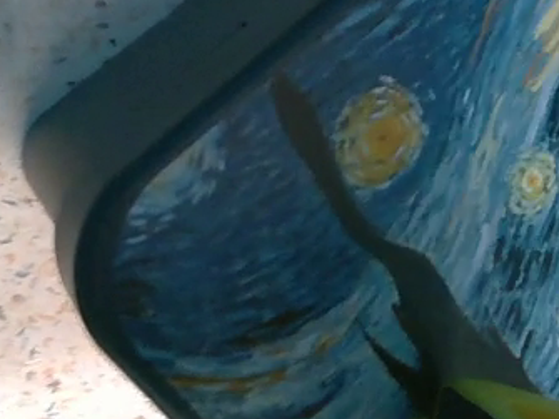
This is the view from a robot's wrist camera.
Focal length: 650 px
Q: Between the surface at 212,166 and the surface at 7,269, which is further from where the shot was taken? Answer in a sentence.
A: Comparing how far the surface at 7,269 and the surface at 212,166 are from the camera, the farther is the surface at 7,269.
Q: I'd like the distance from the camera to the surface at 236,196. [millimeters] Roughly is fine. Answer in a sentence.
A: The camera sees the surface at 236,196 at a depth of 76 mm.
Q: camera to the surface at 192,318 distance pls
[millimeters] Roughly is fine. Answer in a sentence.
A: The surface at 192,318 sits 77 mm from the camera.
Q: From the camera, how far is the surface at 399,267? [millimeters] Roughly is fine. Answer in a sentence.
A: The range from the camera to the surface at 399,267 is 88 mm.
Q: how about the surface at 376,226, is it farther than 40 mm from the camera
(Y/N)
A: Y
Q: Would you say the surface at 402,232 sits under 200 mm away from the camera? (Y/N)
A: Y
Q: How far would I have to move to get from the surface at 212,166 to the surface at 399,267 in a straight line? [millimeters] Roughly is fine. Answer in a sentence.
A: The real-world distance between the surface at 212,166 and the surface at 399,267 is approximately 30 mm.
